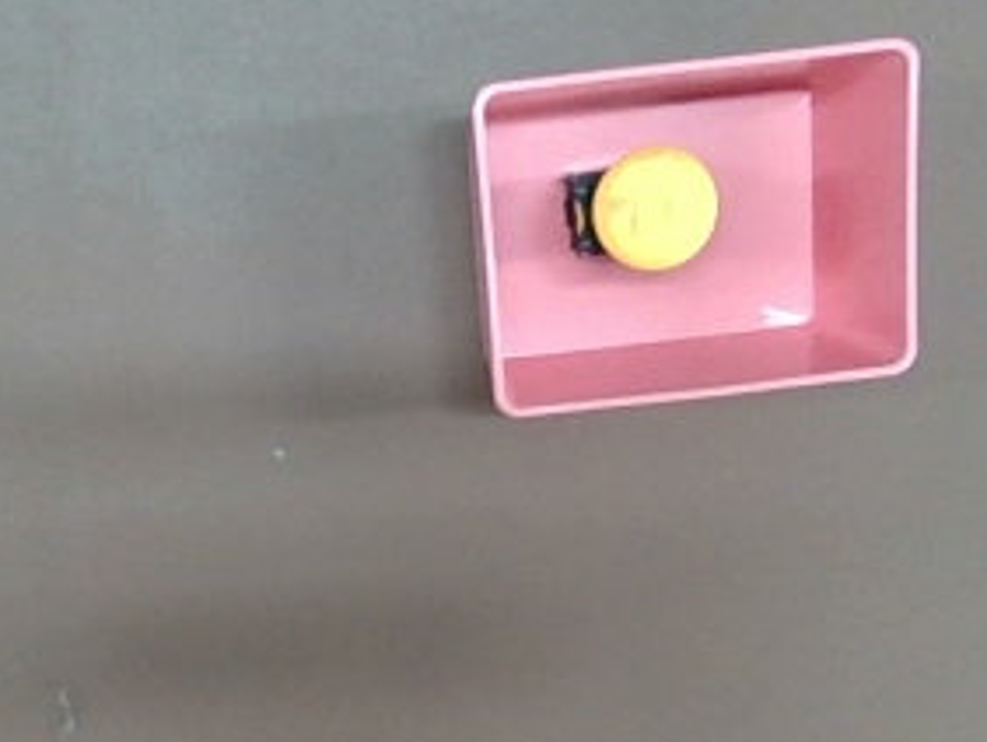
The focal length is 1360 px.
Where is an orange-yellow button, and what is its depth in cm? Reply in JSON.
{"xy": [656, 208], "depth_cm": 42.7}
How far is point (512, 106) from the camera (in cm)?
48.8
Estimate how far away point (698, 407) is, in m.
0.530
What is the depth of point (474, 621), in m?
0.550
